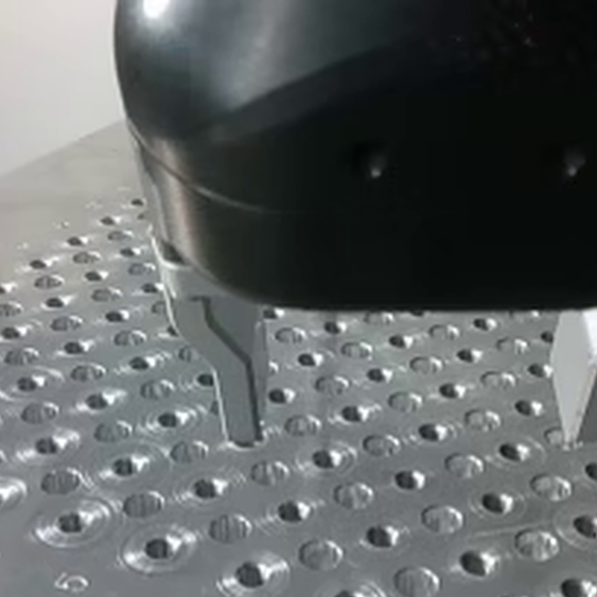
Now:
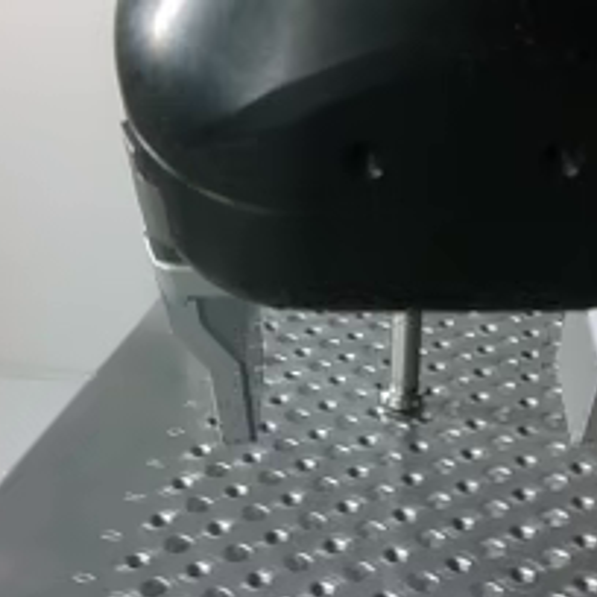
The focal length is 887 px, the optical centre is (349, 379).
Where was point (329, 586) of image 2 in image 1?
[151, 364]
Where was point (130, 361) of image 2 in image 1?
[45, 170]
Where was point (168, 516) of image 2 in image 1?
[10, 290]
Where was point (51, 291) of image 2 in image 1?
hidden
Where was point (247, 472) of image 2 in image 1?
[116, 265]
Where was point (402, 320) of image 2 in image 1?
hidden
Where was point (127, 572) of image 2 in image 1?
out of view
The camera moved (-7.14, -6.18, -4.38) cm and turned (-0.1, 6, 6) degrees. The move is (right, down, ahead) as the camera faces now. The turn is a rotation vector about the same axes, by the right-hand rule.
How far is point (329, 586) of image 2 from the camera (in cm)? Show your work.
Match in image 1: (151, 364)
Lens distortion: small
With the camera's turn undone = (151, 364) rotated by (0.1, -6, -6) degrees = (50, 388)
Disparity in x = 50 - 329 = -279 px
Pixels from centre = 50 - 349 = -299 px
Depth = (focal length * move right - pixels from centre * move ahead) / disparity = (887 * (-7.14) - (-299) * (-4.38)) / (-279) = (-6333.18 - 1309.62) / (-279) = -7642.8 / (-279) = 27.4 cm
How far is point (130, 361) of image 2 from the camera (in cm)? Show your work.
Match in image 1: (45, 170)
Lens distortion: small
With the camera's turn undone = (45, 170) rotated by (0.1, -6, -6) degrees = (-85, 198)
Disparity in x = -85 - 130 = -215 px
Pixels from centre = -85 - 349 = -434 px
Depth = (focal length * move right - pixels from centre * move ahead) / disparity = (887 * (-7.14) - (-434) * (-4.38)) / (-215) = (-6333.18 - 1900.92) / (-215) = -8234.1 / (-215) = 38.3 cm
